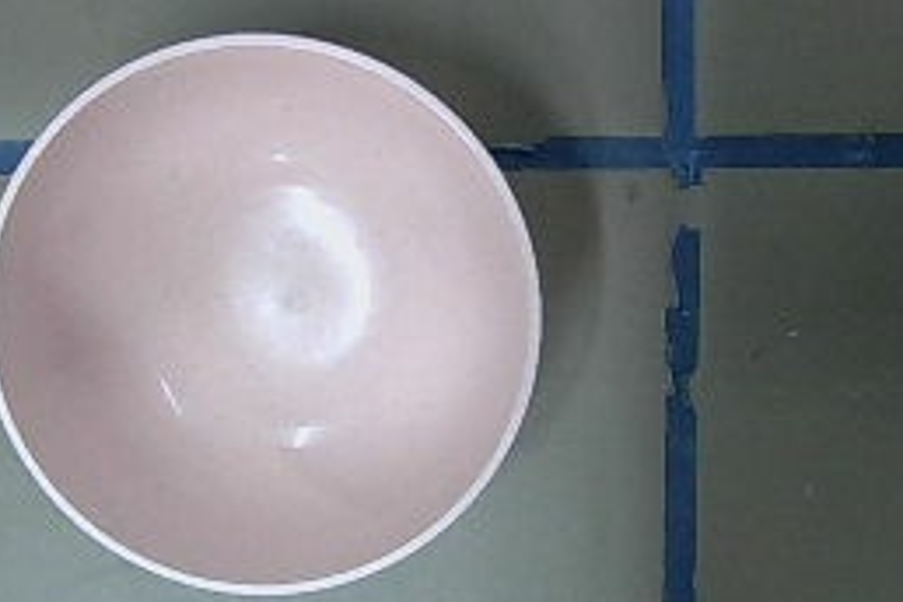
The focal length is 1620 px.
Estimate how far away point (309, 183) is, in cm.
48.4
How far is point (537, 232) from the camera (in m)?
0.49
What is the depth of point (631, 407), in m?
0.49
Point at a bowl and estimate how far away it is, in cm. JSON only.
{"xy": [264, 274], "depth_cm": 48.9}
